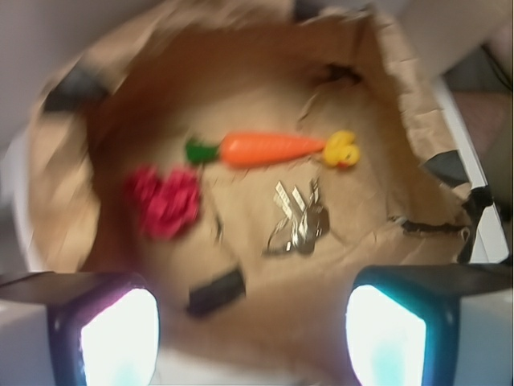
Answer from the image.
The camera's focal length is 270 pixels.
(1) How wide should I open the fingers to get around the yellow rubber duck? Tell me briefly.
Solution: Maybe 2.9cm.
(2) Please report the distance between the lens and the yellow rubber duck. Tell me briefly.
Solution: 22.5cm.
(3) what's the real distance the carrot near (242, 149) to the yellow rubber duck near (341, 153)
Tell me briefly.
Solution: Best guess: 8.5cm.
